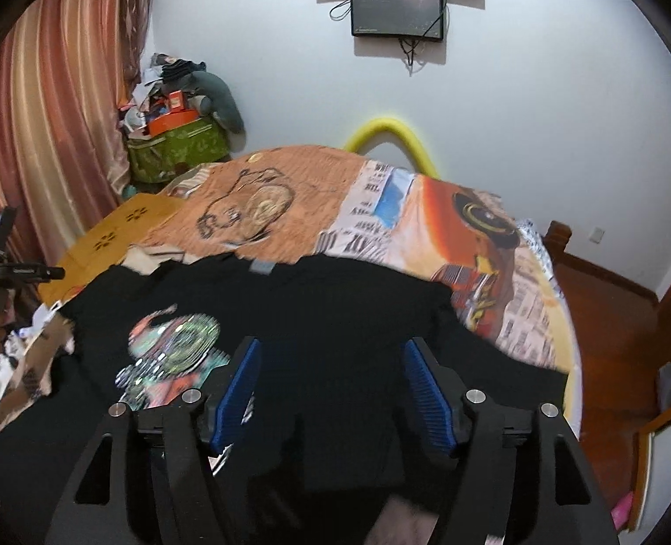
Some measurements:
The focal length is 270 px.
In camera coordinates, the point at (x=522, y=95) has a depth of 76.6 centimeters.
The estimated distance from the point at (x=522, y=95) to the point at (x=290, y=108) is 115.3 centimeters.
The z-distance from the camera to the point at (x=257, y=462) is 15.8 centimeters.
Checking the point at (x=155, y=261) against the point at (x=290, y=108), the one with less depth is the point at (x=155, y=261).
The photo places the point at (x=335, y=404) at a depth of 19.3 centimeters.
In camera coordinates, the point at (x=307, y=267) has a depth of 32.6 centimeters.
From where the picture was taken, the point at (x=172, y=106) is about 105.6 centimeters away.
